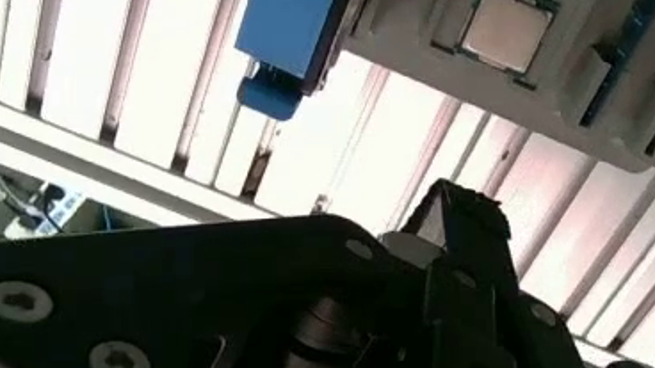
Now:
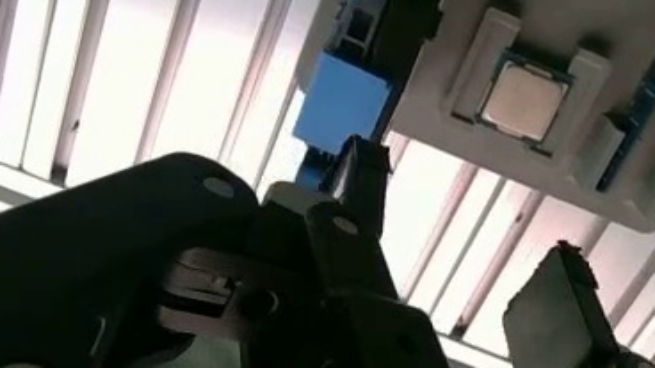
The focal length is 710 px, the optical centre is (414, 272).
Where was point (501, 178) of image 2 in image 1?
[484, 113]
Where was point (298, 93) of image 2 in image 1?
hidden
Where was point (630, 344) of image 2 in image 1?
[618, 288]
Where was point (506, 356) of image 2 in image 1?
hidden
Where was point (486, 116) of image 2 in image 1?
[467, 46]
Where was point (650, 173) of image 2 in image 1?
[638, 109]
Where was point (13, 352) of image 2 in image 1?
on the gripper
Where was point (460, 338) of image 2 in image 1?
hidden
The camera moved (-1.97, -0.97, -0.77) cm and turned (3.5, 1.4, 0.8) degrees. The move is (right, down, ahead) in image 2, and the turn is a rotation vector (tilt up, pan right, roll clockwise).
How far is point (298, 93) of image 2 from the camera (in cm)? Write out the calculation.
Match in image 1: hidden, so can't triangulate
Estimated depth ≈ 35.8 cm
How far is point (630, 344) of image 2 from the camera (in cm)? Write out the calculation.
Match in image 1: (618, 288)
Lens distortion: small
Without the rotation = (618, 288) rotated by (-3.5, -1.4, -0.8) degrees = (600, 329)
Disparity in x = 600 − 630 = -30 px
Pixels from centre = 600 − 414 = 186 px
Depth = (focal length × move right − pixels from centre × move ahead) / disparity = (710 × (-1.97) − 186 × (-0.77)) / (-30) = (-1398.7 − (-143.22)) / (-30) = -1255.48 / (-30) = 41.8 cm
